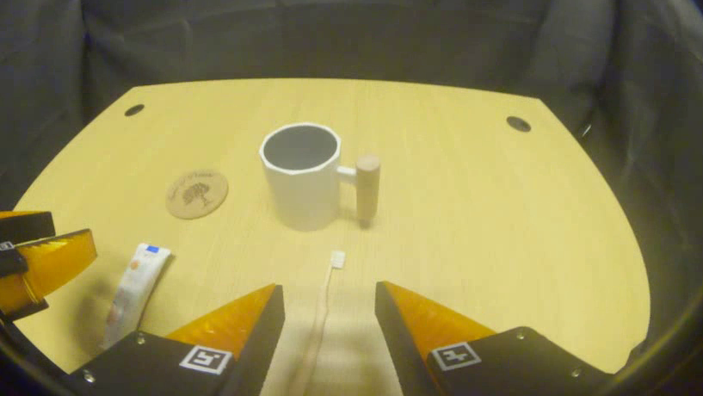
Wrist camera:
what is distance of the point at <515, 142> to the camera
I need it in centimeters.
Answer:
~45.7 centimeters.
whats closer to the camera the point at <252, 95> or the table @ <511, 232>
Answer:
The table @ <511, 232>.
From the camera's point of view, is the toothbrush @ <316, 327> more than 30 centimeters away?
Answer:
No.
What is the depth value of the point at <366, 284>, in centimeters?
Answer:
~25.4 centimeters.
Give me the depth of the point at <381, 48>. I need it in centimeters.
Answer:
~59.1 centimeters.
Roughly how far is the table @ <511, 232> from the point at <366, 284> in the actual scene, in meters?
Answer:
~0.204 meters.
